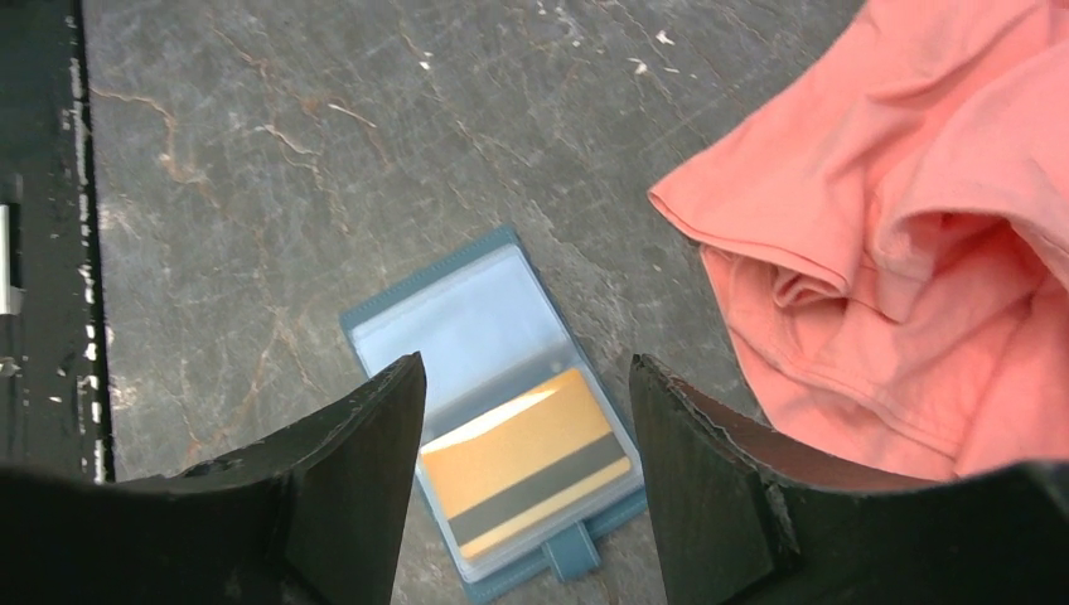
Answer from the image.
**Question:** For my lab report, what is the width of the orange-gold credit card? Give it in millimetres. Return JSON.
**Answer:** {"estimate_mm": 54}

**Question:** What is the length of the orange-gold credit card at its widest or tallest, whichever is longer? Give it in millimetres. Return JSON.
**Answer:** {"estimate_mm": 85}

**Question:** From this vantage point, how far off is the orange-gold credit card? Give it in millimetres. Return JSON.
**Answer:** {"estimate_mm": 250}

